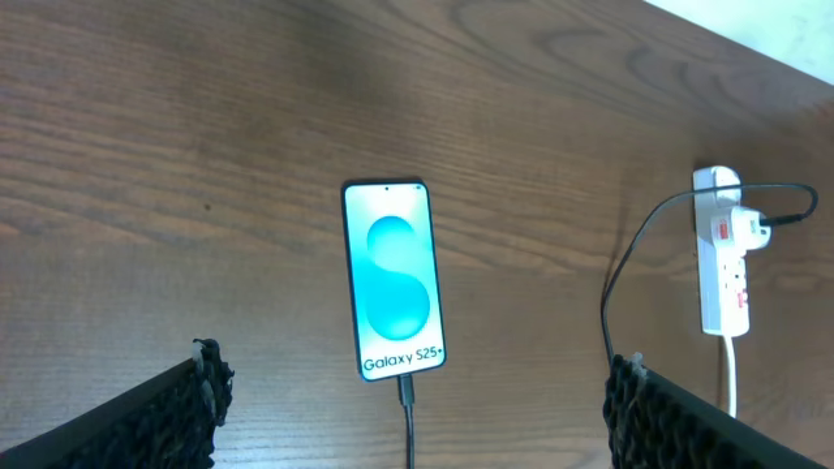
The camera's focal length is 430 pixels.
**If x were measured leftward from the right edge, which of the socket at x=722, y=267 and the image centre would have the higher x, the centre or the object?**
the centre

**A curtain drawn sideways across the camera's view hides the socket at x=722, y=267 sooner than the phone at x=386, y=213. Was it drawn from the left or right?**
right

